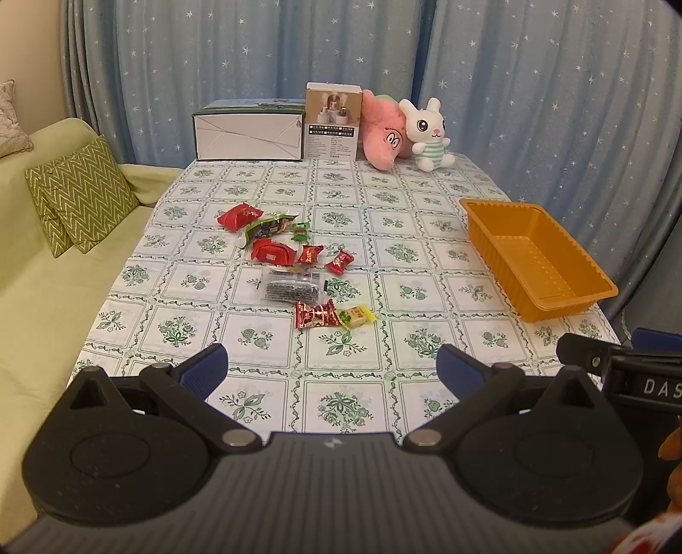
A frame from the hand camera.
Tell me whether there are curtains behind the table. Yes, there are.
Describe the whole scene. A table with a leaf-patterned cloth holds a scatter of small wrapped snacks in the middle and an empty orange-yellow basket on the right. Two boxes and two plush toys, one pink and one white, sit at the far end in front of blue star-patterned curtains. A pale green sofa with cushions is on the left, and dark gripper jaws are in the foreground.
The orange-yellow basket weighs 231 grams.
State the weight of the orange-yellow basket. The orange-yellow basket weighs 231 grams.
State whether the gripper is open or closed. It is open.
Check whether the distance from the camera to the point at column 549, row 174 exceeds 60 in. No
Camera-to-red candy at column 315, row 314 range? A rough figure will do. 15 in
